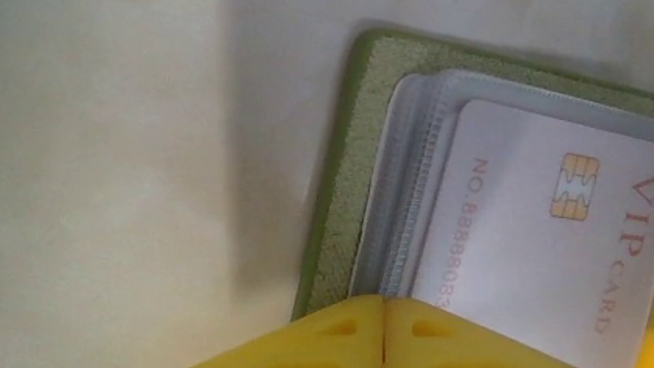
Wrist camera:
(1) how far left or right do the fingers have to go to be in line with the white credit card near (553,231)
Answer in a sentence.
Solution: The lateral offset of the white credit card near (553,231) from the gripper fingertips is 29 mm right.
